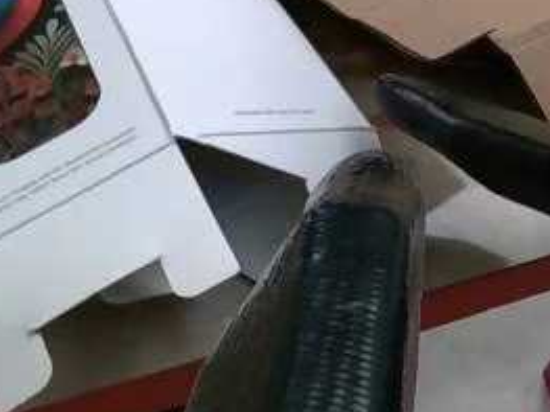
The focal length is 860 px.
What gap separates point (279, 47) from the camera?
0.799 ft

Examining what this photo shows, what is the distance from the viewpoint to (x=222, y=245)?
0.185 metres

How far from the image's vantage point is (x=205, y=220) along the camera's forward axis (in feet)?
0.621

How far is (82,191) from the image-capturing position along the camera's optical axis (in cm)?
19.7

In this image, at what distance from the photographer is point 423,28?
0.772ft

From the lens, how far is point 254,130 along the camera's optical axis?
216 millimetres

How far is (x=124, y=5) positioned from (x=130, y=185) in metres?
0.072

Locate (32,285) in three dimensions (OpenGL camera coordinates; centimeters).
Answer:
(-4.8, -1.5, -18.6)

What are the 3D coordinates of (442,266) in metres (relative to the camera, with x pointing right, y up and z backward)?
(0.043, -0.016, -0.217)

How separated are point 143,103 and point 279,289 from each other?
15.3cm

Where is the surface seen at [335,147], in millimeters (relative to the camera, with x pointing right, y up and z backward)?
(16, 15, -224)

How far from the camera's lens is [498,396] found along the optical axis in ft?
3.181

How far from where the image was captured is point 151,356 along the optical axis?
0.658 ft

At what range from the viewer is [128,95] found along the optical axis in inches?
8.55

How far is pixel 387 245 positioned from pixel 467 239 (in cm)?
15.5

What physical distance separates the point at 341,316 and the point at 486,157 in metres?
0.132
